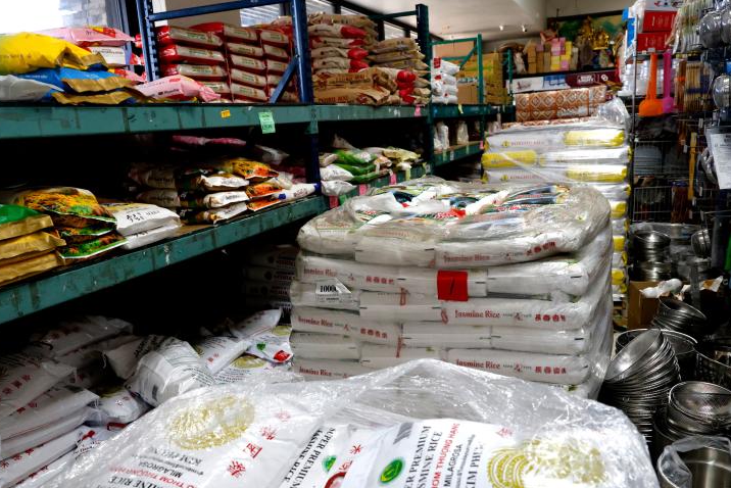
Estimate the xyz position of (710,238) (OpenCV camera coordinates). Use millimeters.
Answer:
(2557, -39, 4312)

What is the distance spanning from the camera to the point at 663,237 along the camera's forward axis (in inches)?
188

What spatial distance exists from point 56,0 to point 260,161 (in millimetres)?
1637

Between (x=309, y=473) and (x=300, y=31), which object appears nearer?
(x=309, y=473)

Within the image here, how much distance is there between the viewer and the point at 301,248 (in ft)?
6.83

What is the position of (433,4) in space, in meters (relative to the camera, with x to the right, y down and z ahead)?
(0.81, -2.84, 7.14)

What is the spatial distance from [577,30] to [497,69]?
5.43m

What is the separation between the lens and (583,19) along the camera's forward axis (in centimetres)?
1226

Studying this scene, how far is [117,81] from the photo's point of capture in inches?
66.6

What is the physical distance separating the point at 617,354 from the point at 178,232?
1.98 meters

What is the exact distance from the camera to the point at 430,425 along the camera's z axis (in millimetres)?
1154

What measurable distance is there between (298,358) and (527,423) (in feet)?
3.17

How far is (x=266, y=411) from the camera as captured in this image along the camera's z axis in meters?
1.32

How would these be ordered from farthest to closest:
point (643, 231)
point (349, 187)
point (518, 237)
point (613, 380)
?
point (643, 231) → point (349, 187) → point (613, 380) → point (518, 237)

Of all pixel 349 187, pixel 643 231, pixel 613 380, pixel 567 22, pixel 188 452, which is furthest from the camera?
pixel 567 22

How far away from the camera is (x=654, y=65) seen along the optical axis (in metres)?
6.14

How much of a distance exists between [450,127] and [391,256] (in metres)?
4.54

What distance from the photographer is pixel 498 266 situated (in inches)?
67.7

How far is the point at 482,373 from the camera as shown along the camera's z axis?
144cm

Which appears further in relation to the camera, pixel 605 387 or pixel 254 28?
pixel 254 28

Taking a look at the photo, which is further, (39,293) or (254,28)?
(254,28)

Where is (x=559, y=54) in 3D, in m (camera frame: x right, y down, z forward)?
(3.73, -3.61, 11.38)

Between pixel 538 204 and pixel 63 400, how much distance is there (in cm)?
167
